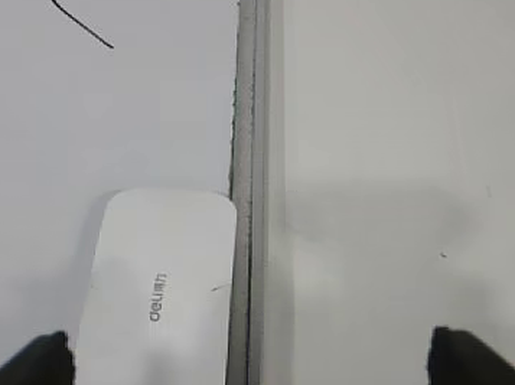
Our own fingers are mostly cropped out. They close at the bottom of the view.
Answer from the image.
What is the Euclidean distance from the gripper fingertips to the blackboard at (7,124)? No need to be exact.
approximately 32 cm
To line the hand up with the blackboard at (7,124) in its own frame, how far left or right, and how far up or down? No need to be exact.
left by 13 cm, then down by 4 cm
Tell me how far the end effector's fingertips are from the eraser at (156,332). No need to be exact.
approximately 18 cm
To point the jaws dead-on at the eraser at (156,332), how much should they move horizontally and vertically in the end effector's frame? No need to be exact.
left by 4 cm, then down by 9 cm
